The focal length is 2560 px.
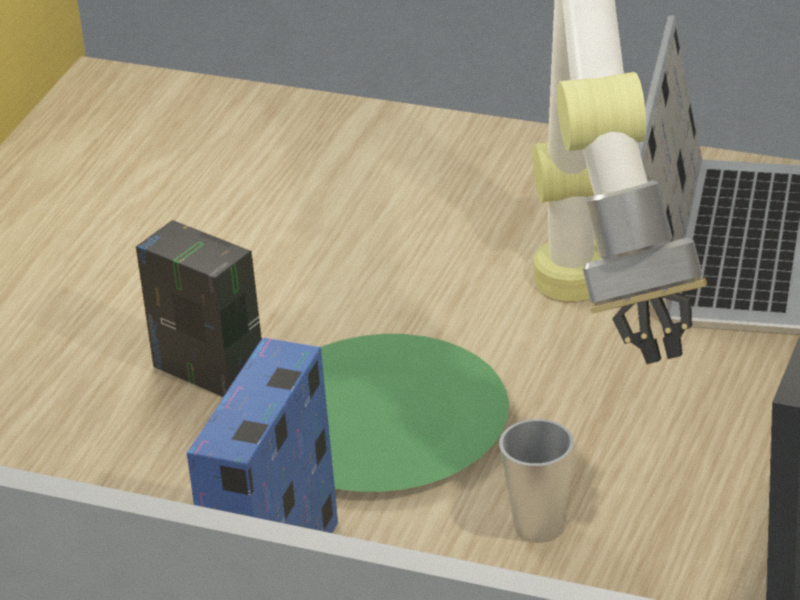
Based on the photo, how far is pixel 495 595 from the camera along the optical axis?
1735 millimetres

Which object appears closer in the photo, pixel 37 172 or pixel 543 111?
pixel 37 172

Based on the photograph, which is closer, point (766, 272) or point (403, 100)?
point (766, 272)

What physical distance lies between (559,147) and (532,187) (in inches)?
11.76

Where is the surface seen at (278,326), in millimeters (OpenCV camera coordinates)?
(-129, 28, 2719)

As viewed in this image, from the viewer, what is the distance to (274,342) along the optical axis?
233.9 cm

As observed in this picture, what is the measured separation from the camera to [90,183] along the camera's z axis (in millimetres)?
2970

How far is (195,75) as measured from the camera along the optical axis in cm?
315.5

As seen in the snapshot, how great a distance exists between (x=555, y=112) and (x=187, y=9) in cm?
251.3

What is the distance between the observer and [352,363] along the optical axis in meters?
2.64

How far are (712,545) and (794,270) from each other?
0.44m

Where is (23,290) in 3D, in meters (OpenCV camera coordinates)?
(-0.412, -0.010, 2.802)

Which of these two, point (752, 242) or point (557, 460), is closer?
point (557, 460)

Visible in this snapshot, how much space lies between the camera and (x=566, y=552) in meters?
2.40

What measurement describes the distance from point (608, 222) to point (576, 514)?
348mm

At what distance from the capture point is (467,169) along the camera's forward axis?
9.662 ft

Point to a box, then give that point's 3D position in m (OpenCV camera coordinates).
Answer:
(270, 442), at (-0.113, 0.125, 2.244)

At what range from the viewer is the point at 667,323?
2242 millimetres
